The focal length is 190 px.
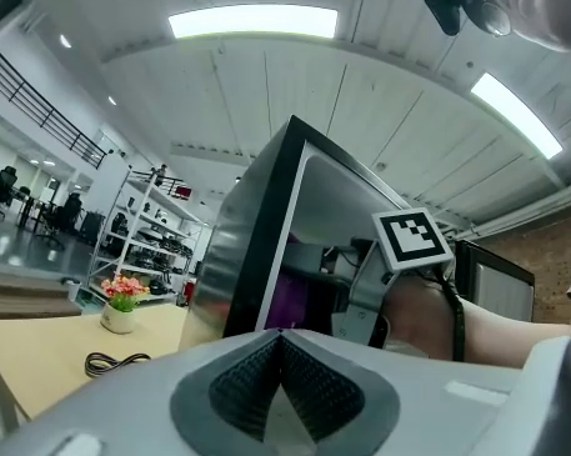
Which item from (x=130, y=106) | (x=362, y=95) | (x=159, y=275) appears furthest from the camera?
(x=159, y=275)

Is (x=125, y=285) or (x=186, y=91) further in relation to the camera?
(x=186, y=91)

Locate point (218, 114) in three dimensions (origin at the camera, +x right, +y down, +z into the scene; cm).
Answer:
(-88.5, -153.0, 224.5)

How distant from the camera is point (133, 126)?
264.0 centimetres

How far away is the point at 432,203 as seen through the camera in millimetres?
2816

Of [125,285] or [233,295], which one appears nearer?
[233,295]

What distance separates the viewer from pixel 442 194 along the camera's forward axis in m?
2.506

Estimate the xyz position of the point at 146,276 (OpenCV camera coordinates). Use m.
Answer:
(-2.309, 0.790, 2.644)

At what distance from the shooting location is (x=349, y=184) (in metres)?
0.208

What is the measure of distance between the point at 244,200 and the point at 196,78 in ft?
8.026

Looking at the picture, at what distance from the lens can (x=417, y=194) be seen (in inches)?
108.45

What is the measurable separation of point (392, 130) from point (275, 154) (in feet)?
7.615

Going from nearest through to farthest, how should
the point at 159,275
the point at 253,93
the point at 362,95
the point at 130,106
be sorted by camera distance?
the point at 362,95
the point at 253,93
the point at 130,106
the point at 159,275

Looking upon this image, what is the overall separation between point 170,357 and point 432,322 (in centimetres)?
19.7

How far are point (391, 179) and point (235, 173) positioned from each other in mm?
2735

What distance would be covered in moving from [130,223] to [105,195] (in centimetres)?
88.5

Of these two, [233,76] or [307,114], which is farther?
[307,114]

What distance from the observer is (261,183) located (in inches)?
6.39

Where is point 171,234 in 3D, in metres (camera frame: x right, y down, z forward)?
(-2.190, 0.101, 3.300)

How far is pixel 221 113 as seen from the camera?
2210 millimetres

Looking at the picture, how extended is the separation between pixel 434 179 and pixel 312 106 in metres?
1.971

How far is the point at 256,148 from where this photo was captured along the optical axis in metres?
2.792

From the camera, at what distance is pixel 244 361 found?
0.071 metres
